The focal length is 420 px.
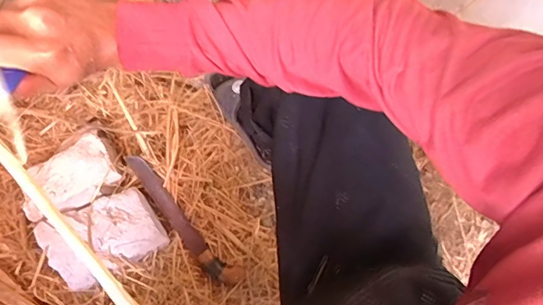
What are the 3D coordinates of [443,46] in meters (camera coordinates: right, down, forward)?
(0.124, -0.077, 0.312)

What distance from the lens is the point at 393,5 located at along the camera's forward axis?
1.125ft

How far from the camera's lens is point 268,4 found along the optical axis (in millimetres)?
353

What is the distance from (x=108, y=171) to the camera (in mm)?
797

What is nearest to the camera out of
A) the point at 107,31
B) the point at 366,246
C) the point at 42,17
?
the point at 42,17

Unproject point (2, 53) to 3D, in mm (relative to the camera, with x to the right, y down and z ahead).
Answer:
(-185, -68, 284)

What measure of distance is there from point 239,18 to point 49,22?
5.76 inches

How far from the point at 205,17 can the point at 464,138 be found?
0.730 feet

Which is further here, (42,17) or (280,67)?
(280,67)

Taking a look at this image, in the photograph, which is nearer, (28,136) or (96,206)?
(96,206)

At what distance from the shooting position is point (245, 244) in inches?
33.44

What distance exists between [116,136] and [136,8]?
561mm

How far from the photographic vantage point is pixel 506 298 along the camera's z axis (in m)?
0.264

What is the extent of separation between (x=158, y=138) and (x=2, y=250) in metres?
0.371

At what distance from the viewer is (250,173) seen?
0.904 meters

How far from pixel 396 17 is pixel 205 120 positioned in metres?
0.611

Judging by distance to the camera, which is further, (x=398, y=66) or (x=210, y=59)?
(x=210, y=59)

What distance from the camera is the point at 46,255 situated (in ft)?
2.497

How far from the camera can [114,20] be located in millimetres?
352

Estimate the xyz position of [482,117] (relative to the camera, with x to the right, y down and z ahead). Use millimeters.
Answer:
(136, -23, 281)

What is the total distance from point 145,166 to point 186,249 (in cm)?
18.5

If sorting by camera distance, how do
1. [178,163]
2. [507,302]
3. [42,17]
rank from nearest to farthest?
[507,302], [42,17], [178,163]

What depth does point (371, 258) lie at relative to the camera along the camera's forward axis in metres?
0.454
